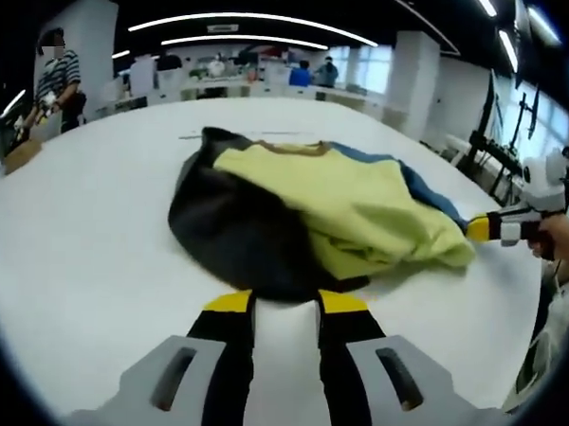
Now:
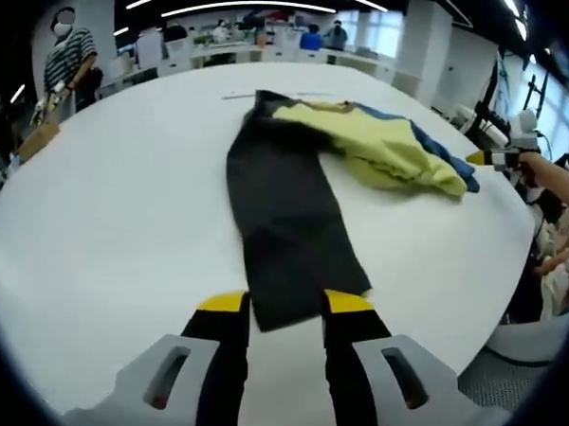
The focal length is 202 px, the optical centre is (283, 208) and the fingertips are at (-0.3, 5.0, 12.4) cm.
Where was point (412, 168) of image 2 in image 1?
[402, 244]
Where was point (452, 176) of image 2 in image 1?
[458, 242]
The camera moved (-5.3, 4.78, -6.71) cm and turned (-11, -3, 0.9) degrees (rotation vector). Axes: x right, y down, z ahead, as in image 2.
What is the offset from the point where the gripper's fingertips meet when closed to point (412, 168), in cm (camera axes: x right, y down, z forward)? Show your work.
In image 1: (402, 244)
Lens distortion: too large to triangulate
Estimated depth ≈ 19.4 cm
Right of the camera ≈ 14.9 cm
Down from the camera ≈ -4.7 cm
From the fingertips = (right, down, depth) − fingertips = (14.9, -4.7, 19.4) − (-0.3, 5.0, 12.4) = (15.2, -9.7, 7.0) cm
Between the fingers? no
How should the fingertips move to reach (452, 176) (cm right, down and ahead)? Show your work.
In image 1: (458, 242)
Lens distortion: too large to triangulate
Estimated depth ≈ 20.0 cm
Right of the camera ≈ 23.1 cm
Down from the camera ≈ -4.4 cm
From the fingertips = (right, down, depth) − fingertips = (23.1, -4.4, 20.0) − (-0.3, 5.0, 12.4) = (23.4, -9.4, 7.6) cm
Between the fingers? no
